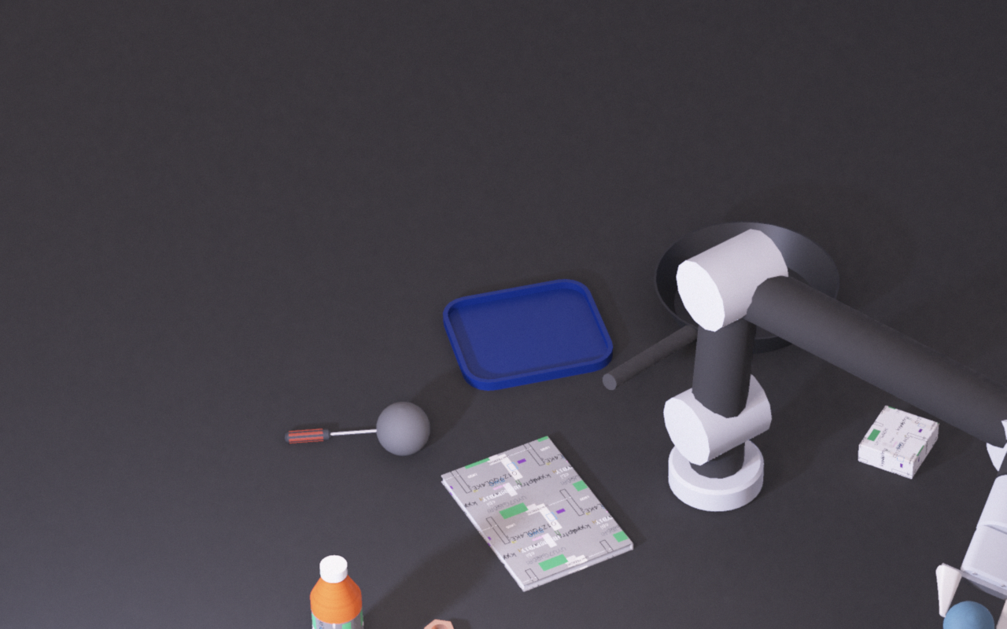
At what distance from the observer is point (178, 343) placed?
4.21 meters

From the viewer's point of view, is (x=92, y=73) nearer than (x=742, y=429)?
No

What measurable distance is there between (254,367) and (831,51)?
3.387 ft

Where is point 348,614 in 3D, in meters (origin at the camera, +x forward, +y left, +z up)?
(3.677, 0.175, -0.339)

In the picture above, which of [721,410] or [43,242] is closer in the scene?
[721,410]

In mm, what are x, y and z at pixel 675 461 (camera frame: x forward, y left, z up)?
(3963, -209, -180)

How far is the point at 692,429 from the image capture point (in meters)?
3.88

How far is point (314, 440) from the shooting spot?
4.05 m

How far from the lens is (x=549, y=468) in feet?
13.10

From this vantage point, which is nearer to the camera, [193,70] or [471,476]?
[471,476]

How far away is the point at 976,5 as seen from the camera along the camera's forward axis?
474.1 cm

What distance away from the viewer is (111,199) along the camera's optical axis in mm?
4436

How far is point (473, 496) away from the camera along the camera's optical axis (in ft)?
12.99

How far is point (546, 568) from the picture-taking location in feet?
12.67

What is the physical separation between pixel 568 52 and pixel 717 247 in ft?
3.24

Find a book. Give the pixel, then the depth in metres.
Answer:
[536, 513], 3.933 metres

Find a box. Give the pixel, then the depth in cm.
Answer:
[898,442], 399.1 cm

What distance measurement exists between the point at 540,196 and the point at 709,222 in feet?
0.77

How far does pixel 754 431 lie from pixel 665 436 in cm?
17.7
